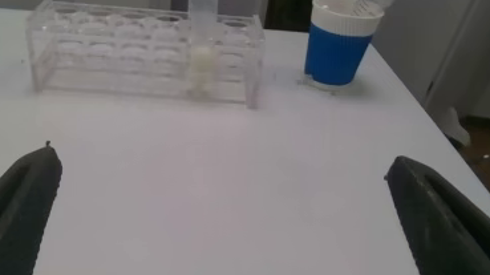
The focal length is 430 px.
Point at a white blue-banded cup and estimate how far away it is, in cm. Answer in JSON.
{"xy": [343, 29], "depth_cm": 45.5}
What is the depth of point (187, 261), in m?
0.291
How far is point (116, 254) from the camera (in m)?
0.292
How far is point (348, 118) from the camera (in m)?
0.458
